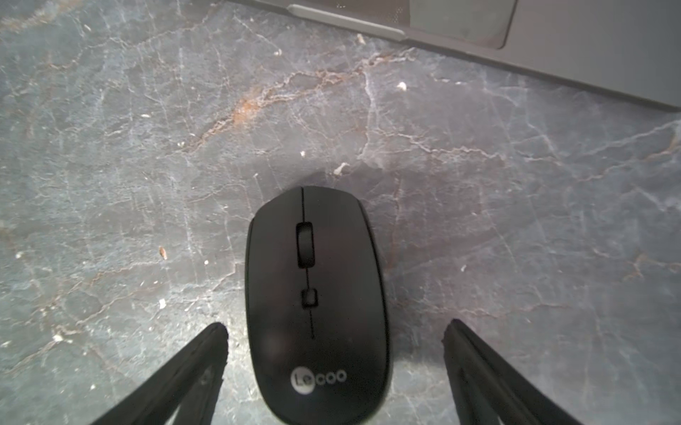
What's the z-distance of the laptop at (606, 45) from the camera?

About 108 mm.

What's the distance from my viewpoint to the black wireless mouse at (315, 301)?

The camera is 89 mm from the black wireless mouse at (315, 301).

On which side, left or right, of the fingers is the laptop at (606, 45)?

Should be right.

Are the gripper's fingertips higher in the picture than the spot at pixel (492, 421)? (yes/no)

Yes.

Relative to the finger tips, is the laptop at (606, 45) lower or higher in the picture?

In the picture, the laptop at (606, 45) appears higher than the finger tips.

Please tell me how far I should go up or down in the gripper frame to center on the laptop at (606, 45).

In the end effector's frame, the vertical correction needed to align with the laptop at (606, 45) is 101 mm up.

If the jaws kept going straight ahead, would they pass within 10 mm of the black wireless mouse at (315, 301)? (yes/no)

No.

